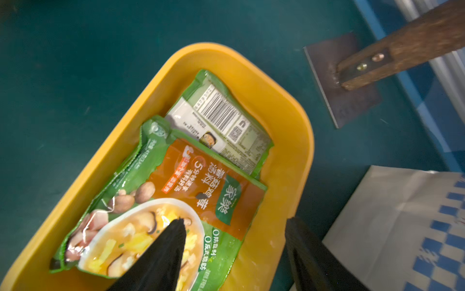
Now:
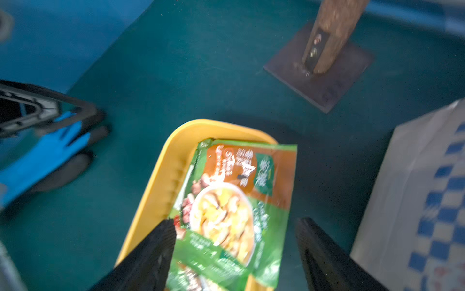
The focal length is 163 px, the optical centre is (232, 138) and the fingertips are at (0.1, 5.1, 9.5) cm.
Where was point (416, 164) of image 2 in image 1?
[406, 208]
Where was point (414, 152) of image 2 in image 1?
[401, 196]
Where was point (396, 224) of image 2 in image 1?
[385, 251]
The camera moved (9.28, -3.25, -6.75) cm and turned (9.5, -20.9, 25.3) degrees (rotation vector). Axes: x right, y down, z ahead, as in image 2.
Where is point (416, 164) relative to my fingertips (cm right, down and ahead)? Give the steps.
Match in image 1: (406, 208)
Lens distortion: small
With the camera's turn undone = (406, 208) rotated by (-9.5, 20.9, -25.3) degrees = (709, 133)
Shift in x = 709 - 416 = 293 px
Pixels from centre = 709 - 232 = 477 px
Depth = (focal length * move right - pixels from centre * move ahead) / shift = (163 * 9.28 - 477 * (-6.75)) / 293 = (1512.64 - (-3219.75)) / 293 = 4732.39 / 293 = 16.2 cm
Right of the camera = (x - centre x) * depth / focal length = (416 - 232) * 16.2 / 163 = 18.3 cm
Down from the camera = (y - centre y) * depth / focal length = (164 - 138) * 16.2 / 163 = 2.6 cm
From the fingertips = (right, down, depth) - fingertips = (18.3, 2.6, 16.2) - (0.1, 5.1, 9.5) = (18.2, -2.5, 6.7) cm
Between the fingers? no
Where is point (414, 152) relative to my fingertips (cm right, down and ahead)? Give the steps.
Match in image 1: (401, 196)
Lens distortion: small
With the camera's turn undone = (401, 196) rotated by (-9.5, 20.9, -25.3) degrees = (668, 117)
Shift in x = 668 - 414 = 254 px
Pixels from centre = 668 - 232 = 436 px
Depth = (focal length * move right - pixels from centre * move ahead) / shift = (163 * 9.28 - 436 * (-6.75)) / 254 = (1512.64 - (-2943)) / 254 = 4455.64 / 254 = 17.5 cm
Right of the camera ≈ 19.7 cm
Down from the camera ≈ 1.5 cm
From the fingertips = (right, down, depth) - fingertips = (19.7, 1.5, 17.5) - (0.1, 5.1, 9.5) = (19.6, -3.6, 8.0) cm
Between the fingers? no
